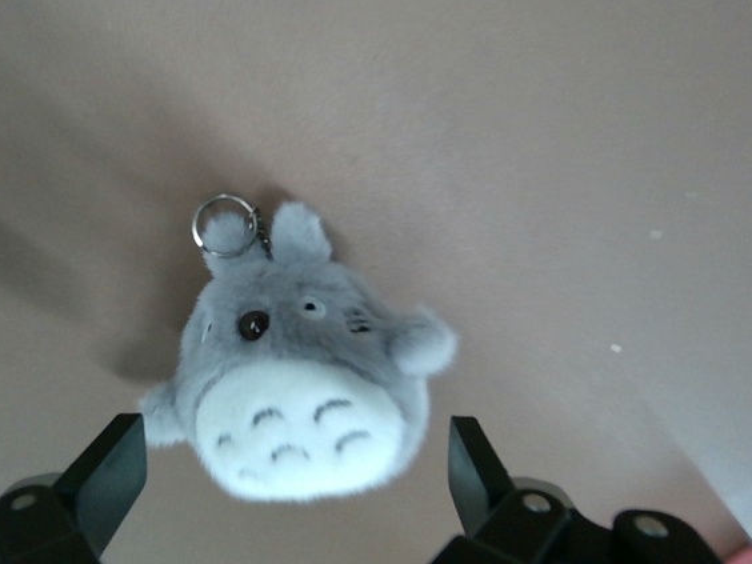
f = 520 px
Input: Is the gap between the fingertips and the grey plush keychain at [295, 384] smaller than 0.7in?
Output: nope
